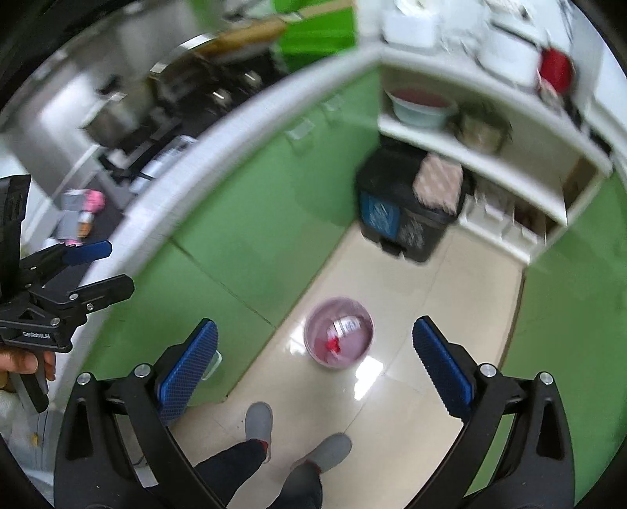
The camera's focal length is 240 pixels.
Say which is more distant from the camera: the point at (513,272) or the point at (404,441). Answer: point at (513,272)
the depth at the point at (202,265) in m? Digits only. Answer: 0.437
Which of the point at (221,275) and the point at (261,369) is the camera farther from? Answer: point at (261,369)
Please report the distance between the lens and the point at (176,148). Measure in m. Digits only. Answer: 0.372
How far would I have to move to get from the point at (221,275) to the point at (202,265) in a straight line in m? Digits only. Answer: 0.072
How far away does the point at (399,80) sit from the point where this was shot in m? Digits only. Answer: 0.900
